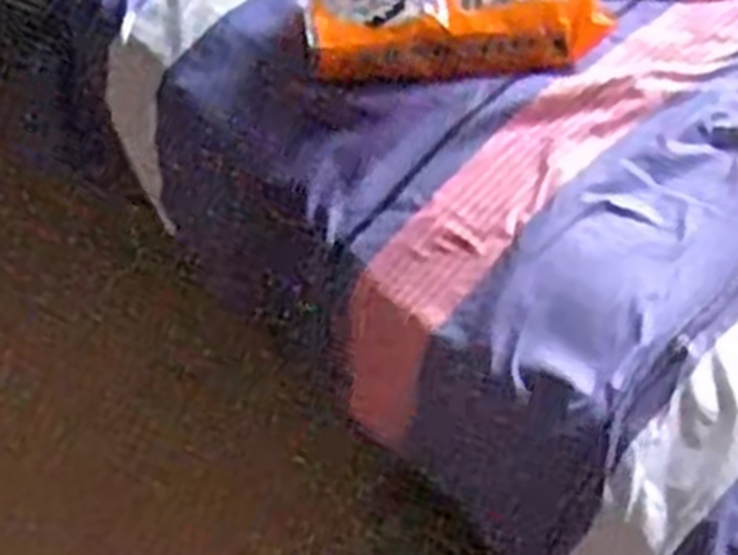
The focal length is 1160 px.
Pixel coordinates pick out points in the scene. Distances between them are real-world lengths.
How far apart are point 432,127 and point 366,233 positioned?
0.14m

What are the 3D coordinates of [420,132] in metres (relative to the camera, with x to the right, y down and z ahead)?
(0.054, -0.152, 1.207)

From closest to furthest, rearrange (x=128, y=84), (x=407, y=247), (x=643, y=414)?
1. (x=643, y=414)
2. (x=407, y=247)
3. (x=128, y=84)

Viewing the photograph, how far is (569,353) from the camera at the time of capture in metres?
1.06

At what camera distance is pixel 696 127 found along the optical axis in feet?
4.00

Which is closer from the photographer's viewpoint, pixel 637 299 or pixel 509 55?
pixel 637 299

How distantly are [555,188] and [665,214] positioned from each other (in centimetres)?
11.2

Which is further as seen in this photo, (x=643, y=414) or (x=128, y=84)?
(x=128, y=84)

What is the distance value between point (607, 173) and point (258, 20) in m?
0.43

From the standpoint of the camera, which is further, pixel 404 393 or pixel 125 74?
pixel 125 74

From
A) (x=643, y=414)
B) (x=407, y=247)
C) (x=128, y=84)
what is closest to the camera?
(x=643, y=414)

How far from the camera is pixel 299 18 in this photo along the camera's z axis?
126.5 centimetres

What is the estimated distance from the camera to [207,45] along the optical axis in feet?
4.25

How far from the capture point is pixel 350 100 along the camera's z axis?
1.21 meters

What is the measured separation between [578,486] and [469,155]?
0.37 m

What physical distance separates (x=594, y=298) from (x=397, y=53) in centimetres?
33.9

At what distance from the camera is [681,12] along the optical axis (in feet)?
4.29

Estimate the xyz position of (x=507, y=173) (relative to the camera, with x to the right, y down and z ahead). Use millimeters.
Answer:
(142, -107, 1181)

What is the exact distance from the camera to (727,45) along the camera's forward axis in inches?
50.72

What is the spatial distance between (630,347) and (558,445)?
0.367 feet

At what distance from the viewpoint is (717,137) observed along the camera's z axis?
47.79 inches

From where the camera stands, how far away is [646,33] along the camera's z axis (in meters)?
1.28

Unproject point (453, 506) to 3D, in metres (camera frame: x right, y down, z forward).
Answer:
(0.081, 0.218, 1.108)
